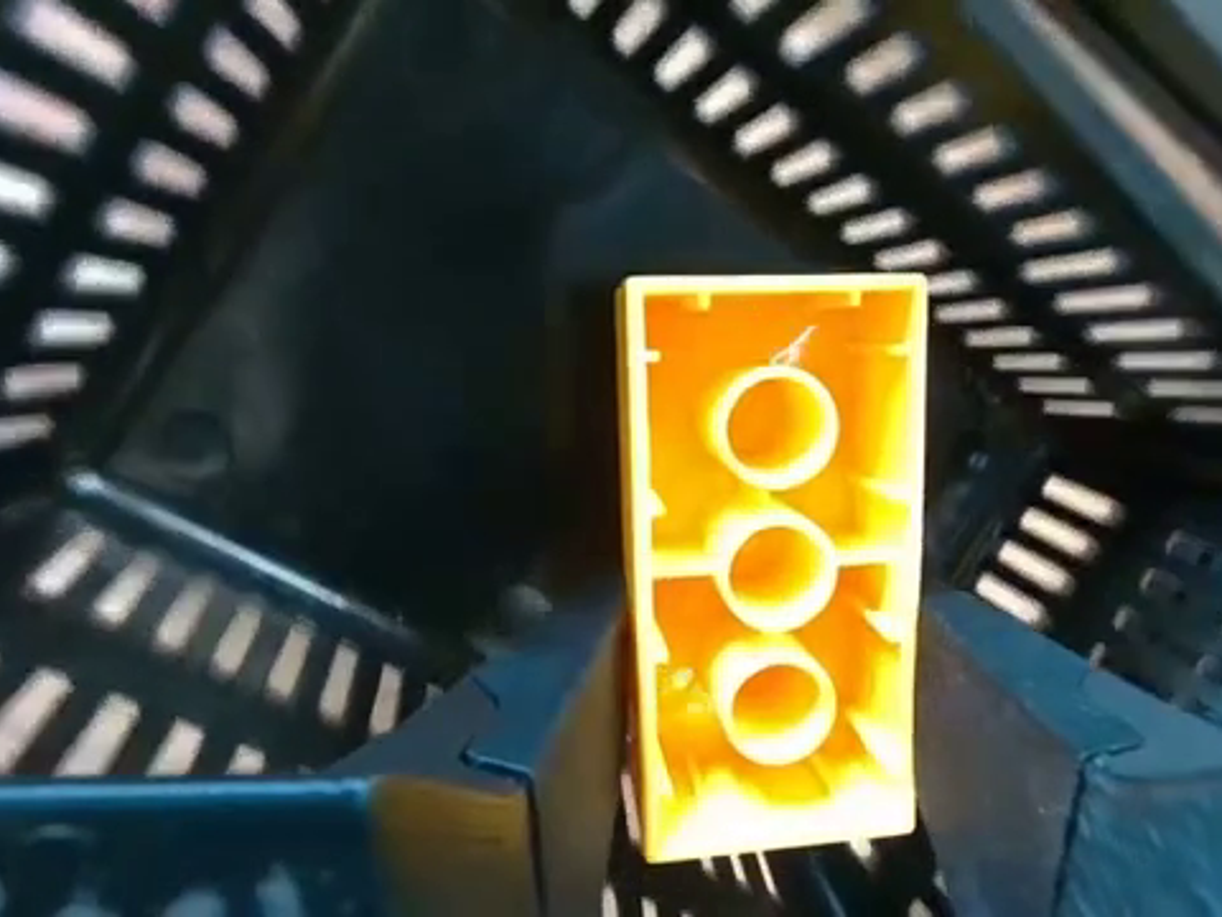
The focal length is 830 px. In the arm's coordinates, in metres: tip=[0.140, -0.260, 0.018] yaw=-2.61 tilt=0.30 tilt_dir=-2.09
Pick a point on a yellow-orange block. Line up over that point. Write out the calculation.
Yellow-orange block: pixel (772, 587)
Going straight down, the gripper lands at: (758, 602)
Error right in the picture ≈ -0.003 m
Error up in the picture ≈ 0.007 m
Picture right, in the arm's axes = (cos(yaw), sin(yaw)) = (cos(-2.61), sin(-2.61)) = (-0.862, -0.507)
Picture up, in the arm's axes = (-sin(yaw), cos(yaw)) = (0.507, -0.862)
Move = error right × picture right + error up × picture up = -0.003 × (-0.862, -0.507) + 0.007 × (0.507, -0.862) = (0.006, -0.005) m
New position = tip + move = (0.140, -0.260) + (0.006, -0.005) = (0.146, -0.265) m
Distance to move = √(0.006² + (-0.005)²) = 0.008 m
Lined up to begin with (within 0.02 m)? 0.008 < 0.02, so yes
